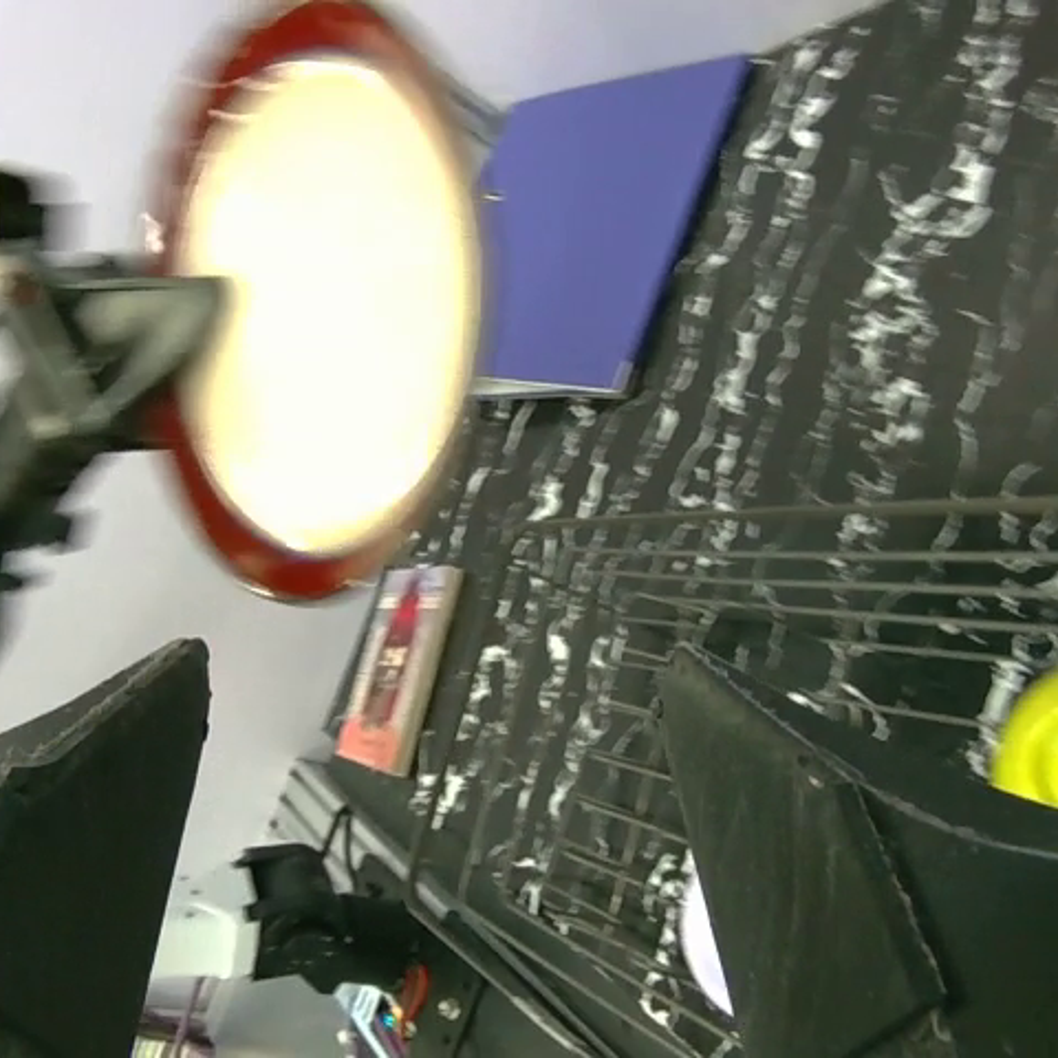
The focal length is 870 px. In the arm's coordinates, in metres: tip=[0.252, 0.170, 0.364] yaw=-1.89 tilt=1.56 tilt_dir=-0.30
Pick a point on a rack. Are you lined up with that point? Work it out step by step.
Rack: pixel (915, 638)
Going straight down, the gripper lands: right of the image
Gap right in the image ≈ -0.044 m
Gap up in the image ≈ 0.158 m
Image right, in the arm's axes = (cos(yaw), sin(yaw)) = (cos(-1.89), sin(-1.89)) = (-0.314, -0.949)
Image up, in the arm's axes = (-sin(yaw), cos(yaw)) = (0.949, -0.314)
Move = gap right * image right + gap up * image up = -0.044 * (-0.314, -0.949) + 0.158 * (0.949, -0.314) = (0.164, -0.008) m
New position = tip + move = (0.252, 0.170) + (0.164, -0.008) = (0.416, 0.162) m
Distance to move = sqrt(0.164^2 + (-0.008)^2) = 0.164 m
Lined up (within 0.02 m)? 0.164 >= 0.02, so no
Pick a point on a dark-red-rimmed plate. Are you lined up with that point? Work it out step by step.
Dark-red-rimmed plate: pixel (318, 186)
Going straight down, the gripper lands: right of the image
Gap right in the image ≈ -0.037 m
Gap up in the image ≈ 0.189 m
Image right, in the arm's axes = (cos(yaw), sin(yaw)) = (cos(-1.89), sin(-1.89)) = (-0.314, -0.949)
Image up, in the arm's axes = (-sin(yaw), cos(yaw)) = (0.949, -0.314)
Move = gap right * image right + gap up * image up = -0.037 * (-0.314, -0.949) + 0.189 * (0.949, -0.314) = (0.191, -0.024) m
New position = tip + move = (0.252, 0.170) + (0.191, -0.024) = (0.443, 0.146) m
Distance to move = sqrt(0.191^2 + (-0.024)^2) = 0.193 m
Lined up (within 0.02 m)? 0.193 >= 0.02, so no
